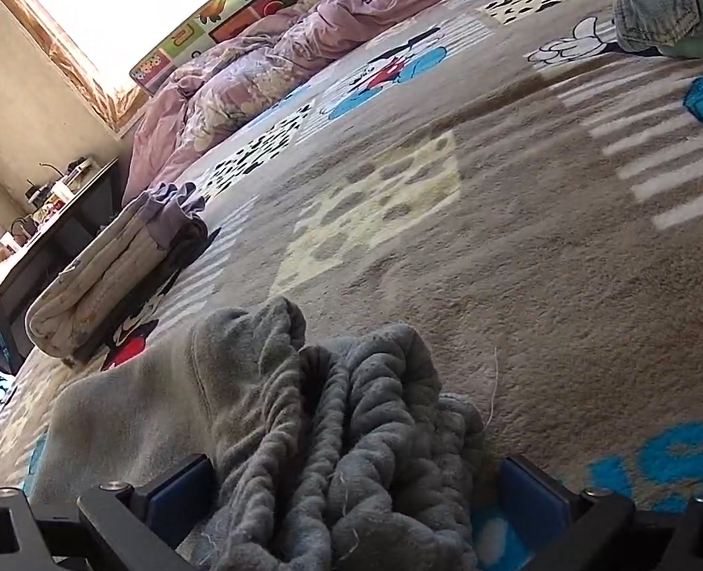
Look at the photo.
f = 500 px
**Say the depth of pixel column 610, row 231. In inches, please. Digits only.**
6.9

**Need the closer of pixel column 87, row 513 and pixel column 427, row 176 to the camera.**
pixel column 87, row 513

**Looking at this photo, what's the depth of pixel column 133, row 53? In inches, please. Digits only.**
64.9

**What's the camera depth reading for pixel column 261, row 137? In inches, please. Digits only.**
36.3

